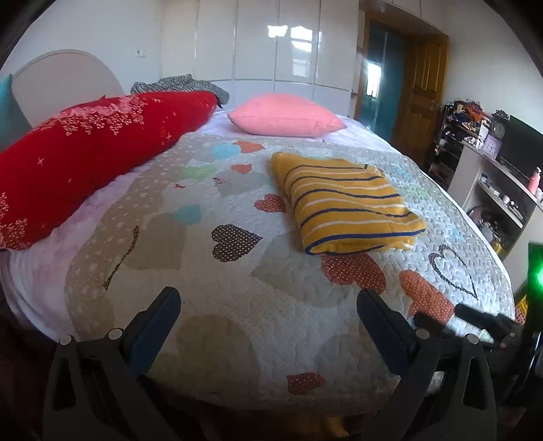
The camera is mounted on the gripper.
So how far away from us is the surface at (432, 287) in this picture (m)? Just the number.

0.230

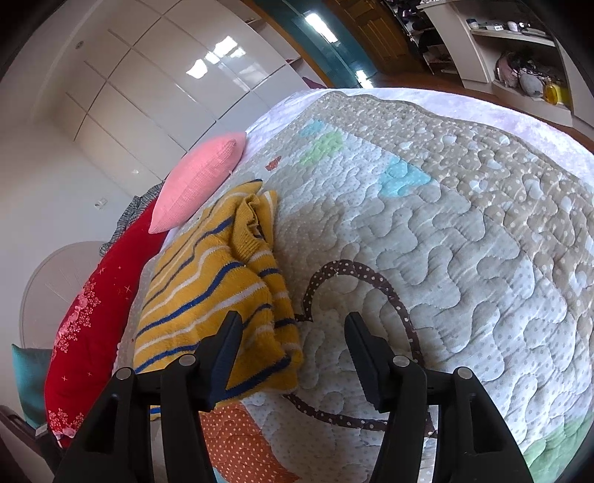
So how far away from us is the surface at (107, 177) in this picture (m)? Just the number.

1.791

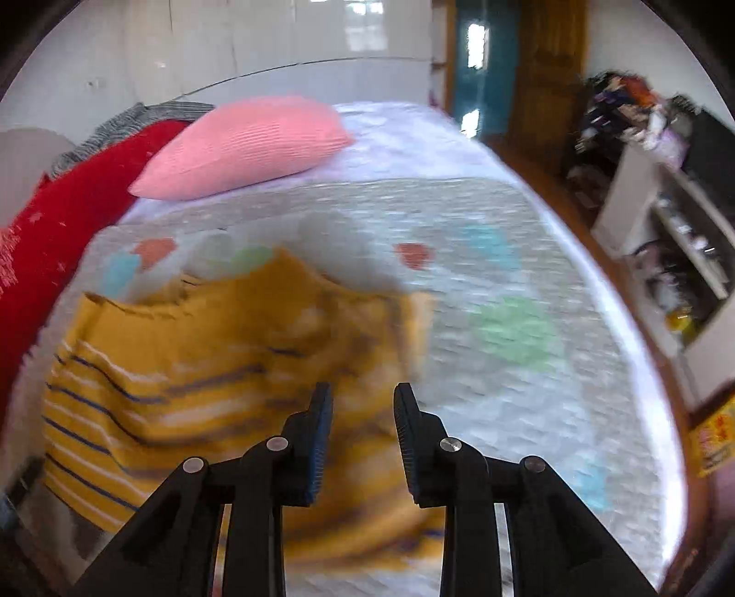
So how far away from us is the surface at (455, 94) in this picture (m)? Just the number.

2.077

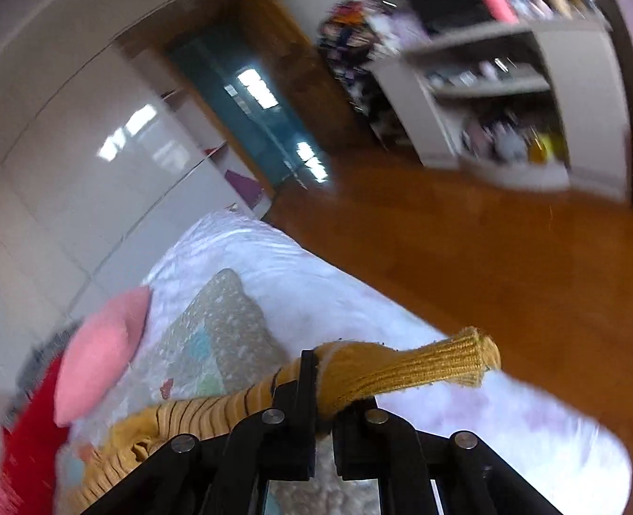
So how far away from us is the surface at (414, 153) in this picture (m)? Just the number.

1.917

